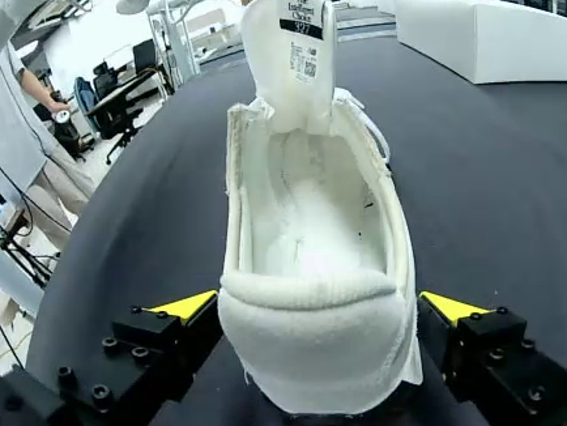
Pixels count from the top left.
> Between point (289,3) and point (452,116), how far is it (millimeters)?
About 256 mm.
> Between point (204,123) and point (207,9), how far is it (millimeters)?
About 4479 mm.
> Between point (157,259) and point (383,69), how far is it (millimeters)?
About 479 mm.
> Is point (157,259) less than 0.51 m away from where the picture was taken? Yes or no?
yes
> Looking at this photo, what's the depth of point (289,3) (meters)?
Point (289,3) sits about 0.13 m away.
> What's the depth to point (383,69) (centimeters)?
Looks like 44 cm.
